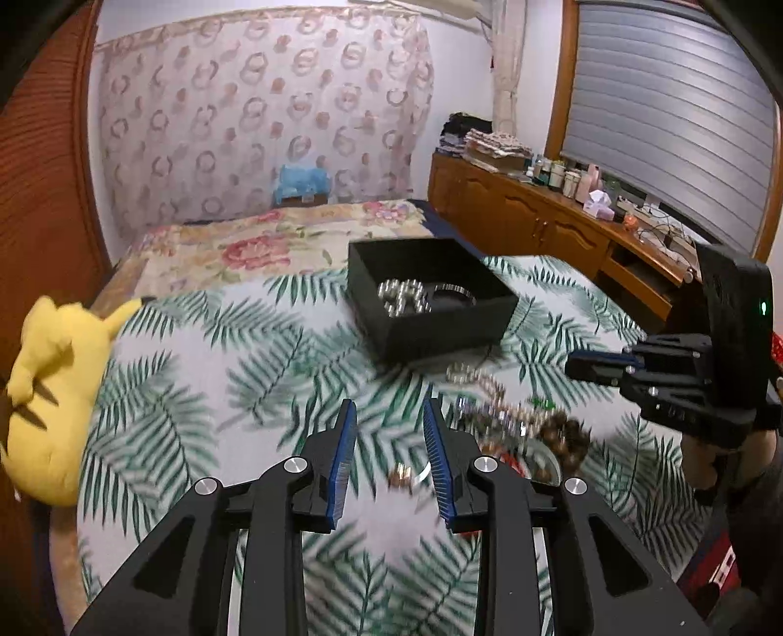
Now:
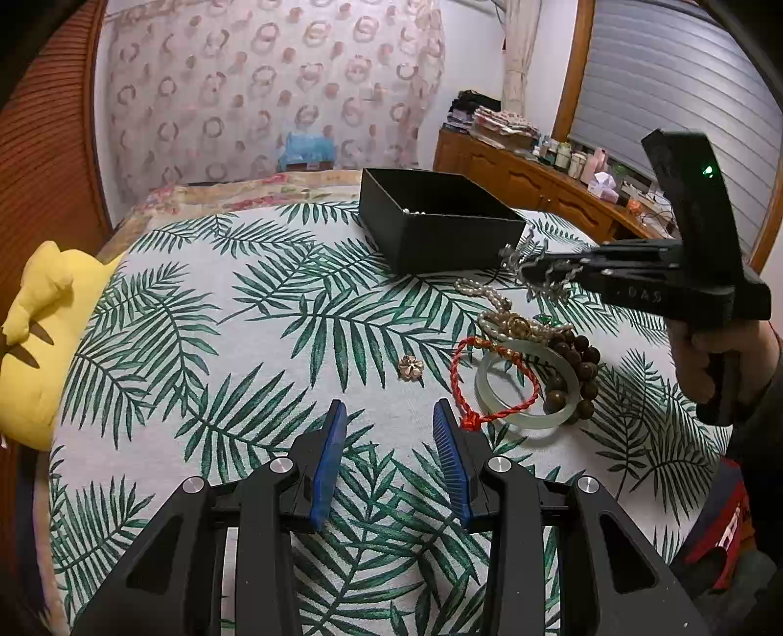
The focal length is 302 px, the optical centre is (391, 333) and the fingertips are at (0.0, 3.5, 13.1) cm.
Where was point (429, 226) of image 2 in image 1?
[416, 322]
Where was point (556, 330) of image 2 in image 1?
[547, 416]
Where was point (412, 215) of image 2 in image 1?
[397, 316]
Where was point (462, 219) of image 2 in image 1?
[450, 311]
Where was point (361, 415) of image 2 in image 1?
[354, 526]
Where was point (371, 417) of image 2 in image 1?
[363, 528]
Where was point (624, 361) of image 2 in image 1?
[617, 430]
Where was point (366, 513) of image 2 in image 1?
[362, 607]
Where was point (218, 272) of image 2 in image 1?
[210, 367]
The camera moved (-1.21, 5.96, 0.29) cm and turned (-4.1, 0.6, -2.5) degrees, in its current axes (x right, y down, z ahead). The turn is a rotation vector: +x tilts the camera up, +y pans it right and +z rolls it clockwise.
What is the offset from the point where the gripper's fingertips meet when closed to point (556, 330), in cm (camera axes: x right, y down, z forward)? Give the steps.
Same point in image 1: (547, 416)
Lens distortion: too large to triangulate
Depth ≈ 21.5 cm
Right of the camera ≈ 13.2 cm
Down from the camera ≈ -0.2 cm
From the fingertips = (right, down, depth) − fingertips = (13.2, -0.2, 21.5) − (0.0, 3.5, 13.1) = (13.2, -3.7, 8.4) cm
Between the fingers? no
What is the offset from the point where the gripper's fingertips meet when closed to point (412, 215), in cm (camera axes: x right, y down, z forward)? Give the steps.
Same point in image 1: (397, 316)
Lens distortion: too large to triangulate
Depth ≈ 21.3 cm
Right of the camera ≈ 1.6 cm
Down from the camera ≈ -8.8 cm
From the fingertips = (right, down, depth) − fingertips = (1.6, -8.8, 21.3) − (0.0, 3.5, 13.1) = (1.6, -12.3, 8.2) cm
Between the fingers? no
